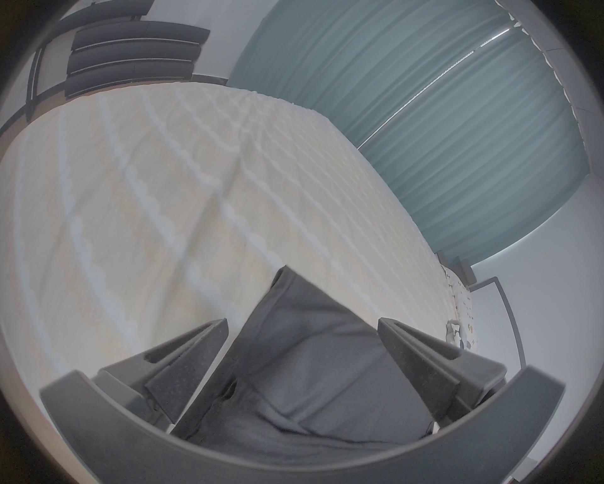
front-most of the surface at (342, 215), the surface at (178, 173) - The surface at (178, 173)
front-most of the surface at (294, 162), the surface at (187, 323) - The surface at (187, 323)
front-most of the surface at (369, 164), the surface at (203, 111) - The surface at (203, 111)
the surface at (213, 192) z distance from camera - 16.8 cm
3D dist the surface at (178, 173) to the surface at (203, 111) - 19.9 cm
